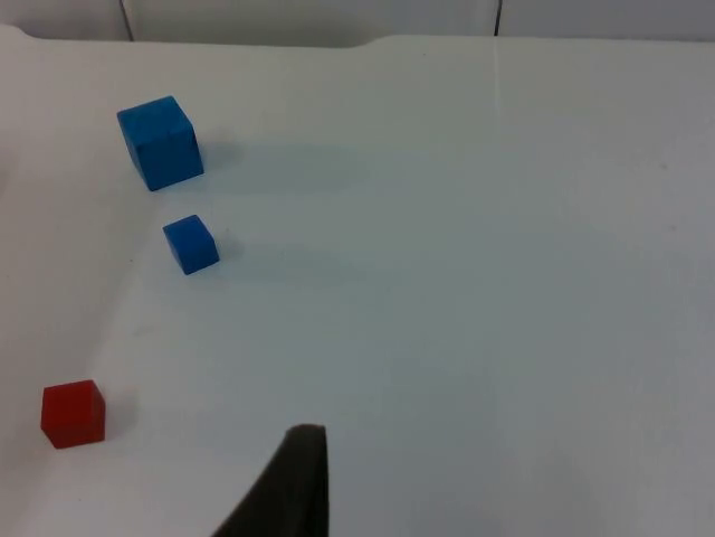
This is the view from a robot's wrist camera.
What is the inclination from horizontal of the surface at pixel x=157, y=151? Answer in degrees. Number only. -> 84
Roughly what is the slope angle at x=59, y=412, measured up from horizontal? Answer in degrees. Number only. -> 2
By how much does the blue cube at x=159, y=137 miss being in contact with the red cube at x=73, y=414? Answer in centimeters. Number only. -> 20.0
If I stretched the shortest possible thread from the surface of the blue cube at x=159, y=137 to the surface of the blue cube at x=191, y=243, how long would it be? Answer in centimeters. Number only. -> 7.0
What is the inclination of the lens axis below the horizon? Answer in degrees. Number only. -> 48
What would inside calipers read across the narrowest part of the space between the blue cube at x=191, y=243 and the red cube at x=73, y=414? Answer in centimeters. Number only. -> 11.6
